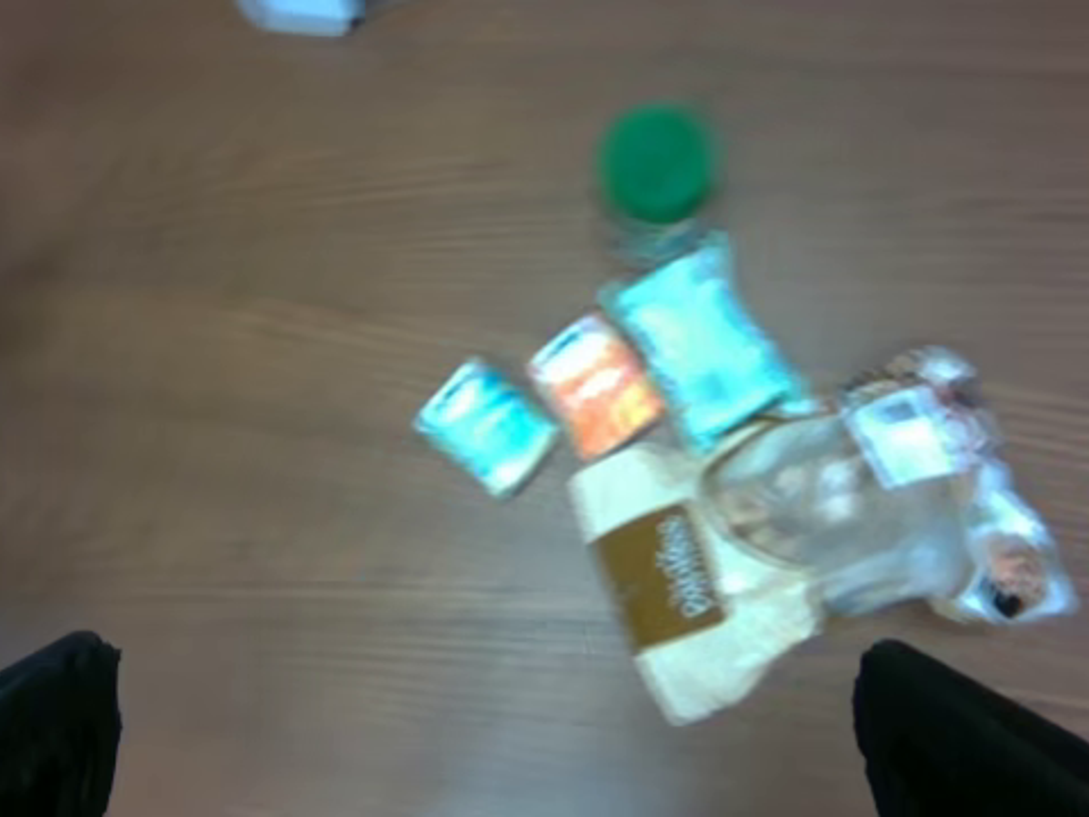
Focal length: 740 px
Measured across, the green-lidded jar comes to 0.060 m.
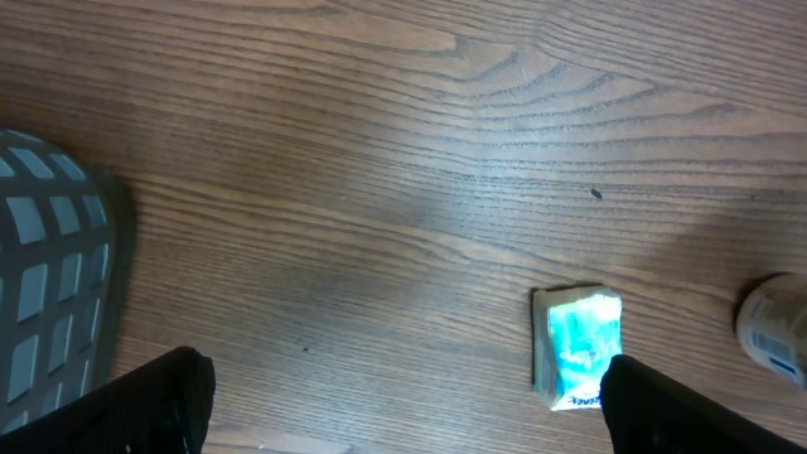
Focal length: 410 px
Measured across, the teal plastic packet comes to 0.051 m.
